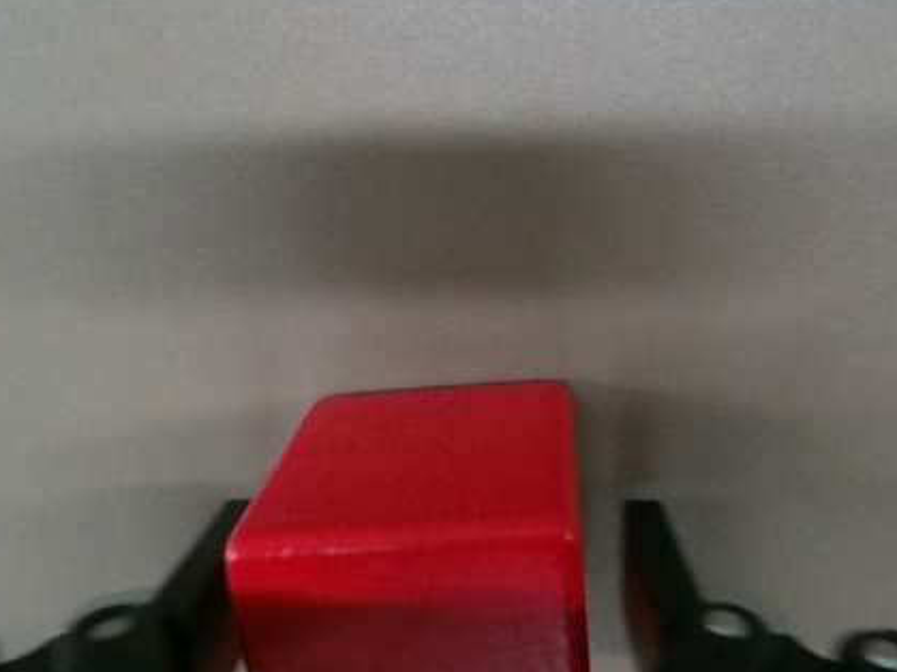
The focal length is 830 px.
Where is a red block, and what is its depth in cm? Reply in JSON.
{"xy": [405, 566], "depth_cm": 11.1}
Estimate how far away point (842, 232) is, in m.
0.14
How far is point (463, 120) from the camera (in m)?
0.14
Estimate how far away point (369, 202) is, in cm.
14.6
